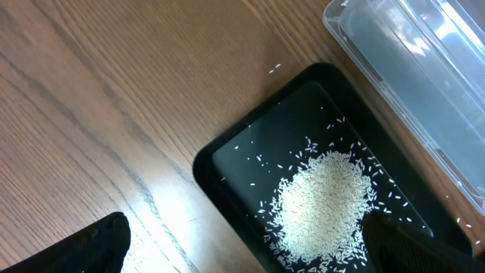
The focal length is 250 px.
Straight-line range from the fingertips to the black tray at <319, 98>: 0.227 m.
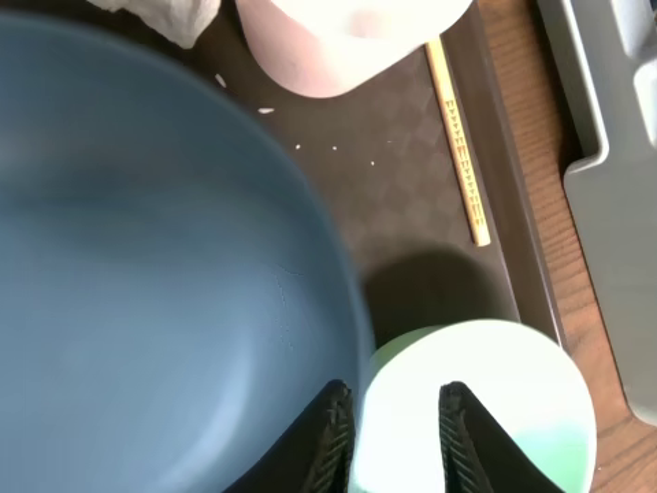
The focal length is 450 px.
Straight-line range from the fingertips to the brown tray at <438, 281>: 0.128 m.
